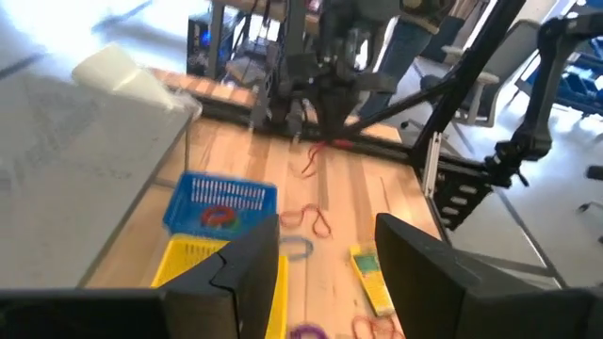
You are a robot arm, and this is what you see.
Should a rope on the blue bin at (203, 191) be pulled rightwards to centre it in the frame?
yes
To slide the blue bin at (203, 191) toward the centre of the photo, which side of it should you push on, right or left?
left
